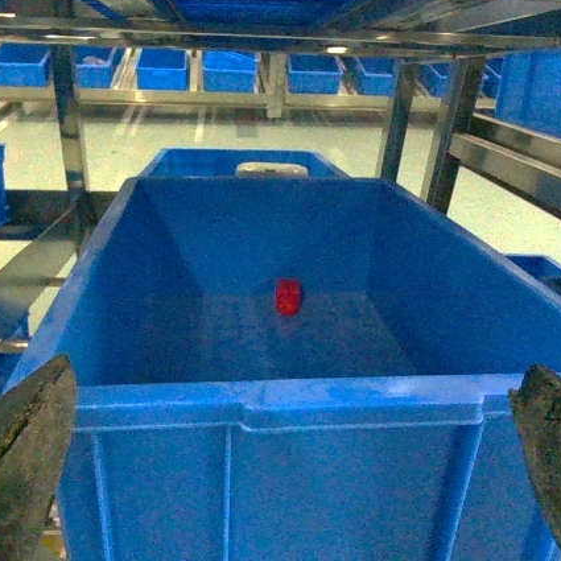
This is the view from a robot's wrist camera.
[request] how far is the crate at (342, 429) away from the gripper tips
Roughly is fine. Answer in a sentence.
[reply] Right now, the crate at (342, 429) is 18 centimeters from the gripper tips.
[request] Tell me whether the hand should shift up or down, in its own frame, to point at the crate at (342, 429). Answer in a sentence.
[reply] For pointing at the crate at (342, 429), the required vertical shift in the gripper's own frame is down.
